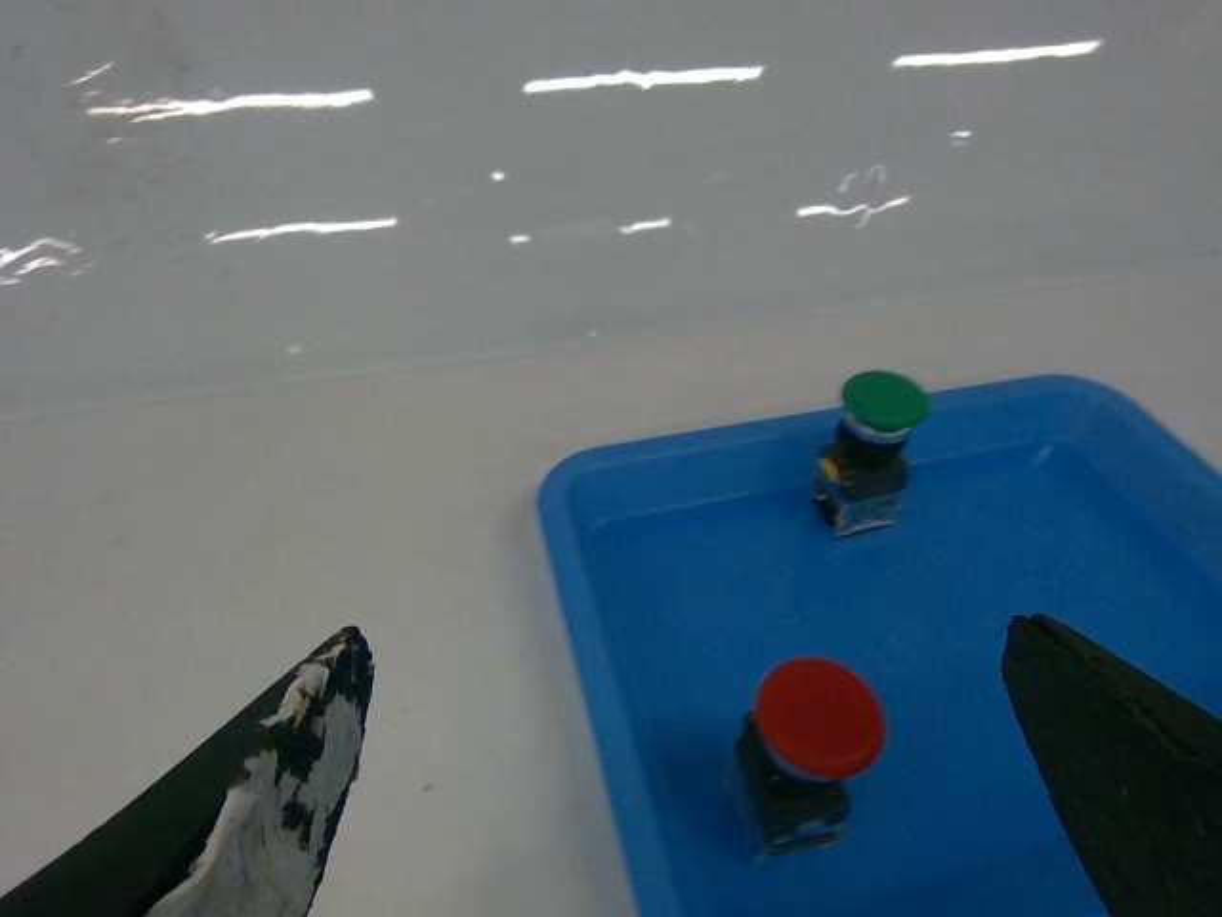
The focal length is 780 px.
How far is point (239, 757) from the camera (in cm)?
7.3
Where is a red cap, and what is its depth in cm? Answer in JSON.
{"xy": [821, 721], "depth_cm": 22.8}
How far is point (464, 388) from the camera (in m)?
0.47
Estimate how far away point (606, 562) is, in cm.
36.5
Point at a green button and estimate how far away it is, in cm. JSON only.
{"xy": [888, 402], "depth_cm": 33.7}
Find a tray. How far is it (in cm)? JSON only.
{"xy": [1058, 505], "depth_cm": 40.1}
